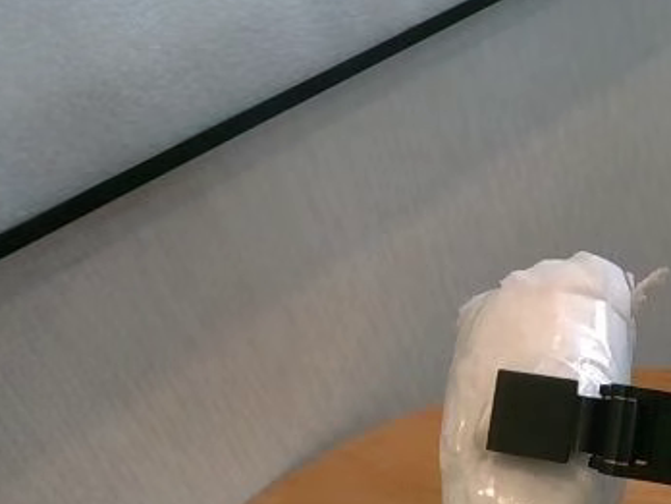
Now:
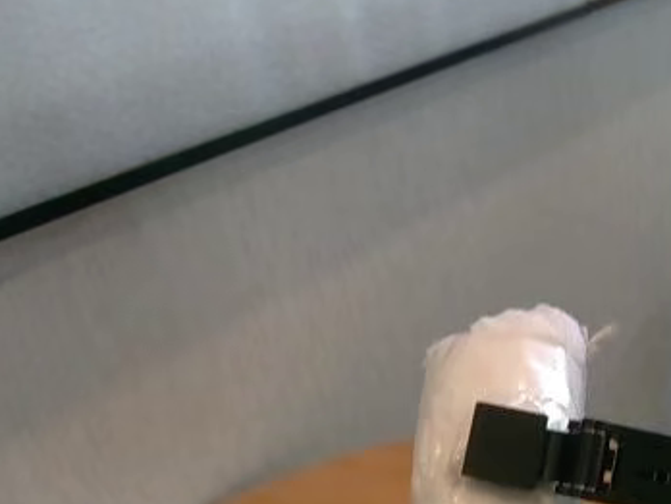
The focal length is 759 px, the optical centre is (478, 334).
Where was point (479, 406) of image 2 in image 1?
[501, 374]
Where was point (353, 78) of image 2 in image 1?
[405, 20]
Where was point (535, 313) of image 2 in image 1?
[571, 263]
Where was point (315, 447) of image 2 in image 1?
[400, 399]
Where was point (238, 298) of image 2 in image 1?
[309, 258]
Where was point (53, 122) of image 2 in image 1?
[107, 100]
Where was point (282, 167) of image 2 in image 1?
[341, 121]
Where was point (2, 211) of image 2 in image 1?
[69, 193]
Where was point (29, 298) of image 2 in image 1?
[107, 275]
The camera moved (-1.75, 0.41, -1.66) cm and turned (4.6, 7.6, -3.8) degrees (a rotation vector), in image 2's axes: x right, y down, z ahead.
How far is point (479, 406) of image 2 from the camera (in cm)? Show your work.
Same point in image 1: (501, 374)
Lens distortion: small
With the camera's turn undone = (501, 374) rotated by (-4.6, -7.6, 3.8) degrees = (395, 434)
Disparity in x = 395 - 479 = -84 px
Pixels from centre = 395 - 478 = -83 px
Depth = (focal length * move right - pixels from centre * move ahead) / disparity = (759 * (-1.75) - (-83) * (-1.66)) / (-84) = (-1328.25 - 137.78) / (-84) = -1466.03 / (-84) = 17.5 cm
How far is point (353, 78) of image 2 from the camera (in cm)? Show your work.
Same point in image 1: (405, 20)
Lens distortion: small
With the camera's turn undone = (405, 20) rotated by (-4.6, -7.6, 3.8) degrees = (324, 76)
Disparity in x = 324 - 353 = -29 px
Pixels from centre = 324 - 478 = -154 px
Depth = (focal length * move right - pixels from centre * move ahead) / disparity = (759 * (-1.75) - (-154) * (-1.66)) / (-29) = (-1328.25 - 255.64) / (-29) = -1583.89 / (-29) = 54.6 cm
